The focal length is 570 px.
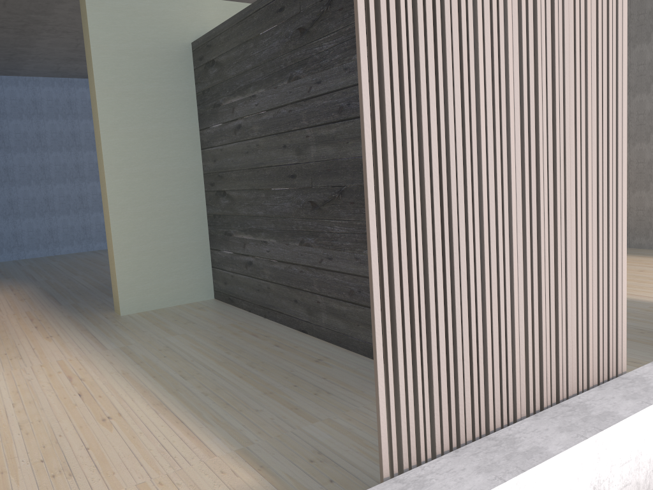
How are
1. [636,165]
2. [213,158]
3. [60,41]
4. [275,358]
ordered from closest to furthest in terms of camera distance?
1. [275,358]
2. [213,158]
3. [636,165]
4. [60,41]

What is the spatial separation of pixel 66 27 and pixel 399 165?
19.9 ft

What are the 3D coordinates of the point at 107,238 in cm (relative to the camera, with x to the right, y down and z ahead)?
(-176, -5, 454)

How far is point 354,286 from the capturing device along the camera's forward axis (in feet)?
10.2

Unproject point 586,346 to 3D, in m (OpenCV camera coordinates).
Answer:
(0.86, 0.34, 1.88)

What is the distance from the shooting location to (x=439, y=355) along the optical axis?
1493 mm

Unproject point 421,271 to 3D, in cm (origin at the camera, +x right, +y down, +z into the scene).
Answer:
(24, 7, 143)

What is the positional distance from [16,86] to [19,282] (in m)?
3.70

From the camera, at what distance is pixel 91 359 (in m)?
3.39

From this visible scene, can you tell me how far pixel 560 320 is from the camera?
1.76 metres

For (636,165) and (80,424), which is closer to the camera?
(80,424)

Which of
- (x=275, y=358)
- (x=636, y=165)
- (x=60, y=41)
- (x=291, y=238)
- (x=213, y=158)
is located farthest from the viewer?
(x=60, y=41)

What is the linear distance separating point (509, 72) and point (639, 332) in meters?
2.33

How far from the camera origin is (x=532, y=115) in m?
1.62

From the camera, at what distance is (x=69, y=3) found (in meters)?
5.37

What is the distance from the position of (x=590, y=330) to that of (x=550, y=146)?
631mm

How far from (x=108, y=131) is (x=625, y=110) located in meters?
3.65

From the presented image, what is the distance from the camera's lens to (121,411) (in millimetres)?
2571

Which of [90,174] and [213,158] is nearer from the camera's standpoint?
[213,158]

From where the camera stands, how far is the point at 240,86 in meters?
3.99

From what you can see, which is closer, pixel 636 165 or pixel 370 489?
pixel 370 489

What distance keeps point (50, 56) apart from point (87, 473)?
22.6ft

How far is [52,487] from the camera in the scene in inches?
76.8
